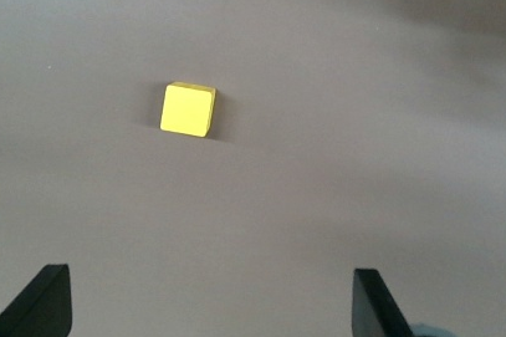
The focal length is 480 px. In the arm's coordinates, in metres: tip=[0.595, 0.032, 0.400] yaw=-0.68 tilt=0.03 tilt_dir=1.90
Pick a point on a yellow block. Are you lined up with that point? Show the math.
Yellow block: pixel (188, 108)
Where the gripper would land: (244, 121)
Gap right in the picture ≈ -0.058 m
Gap up in the picture ≈ 0.021 m
Picture right, in the arm's axes = (cos(yaw), sin(yaw)) = (cos(-0.68), sin(-0.68)) = (0.778, -0.629)
Picture up, in the arm's axes = (-sin(yaw), cos(yaw)) = (0.629, 0.778)
Move = gap right × picture right + gap up × picture up = -0.058 × (0.778, -0.629) + 0.021 × (0.629, 0.778) = (-0.032, 0.053) m
Target = tip + move = (0.595, 0.032) + (-0.032, 0.053) = (0.563, 0.085) m
Distance to move = √((-0.032)² + 0.053²) = 0.062 m
Lined up (within 0.02 m)? 0.062 ≥ 0.02, so no
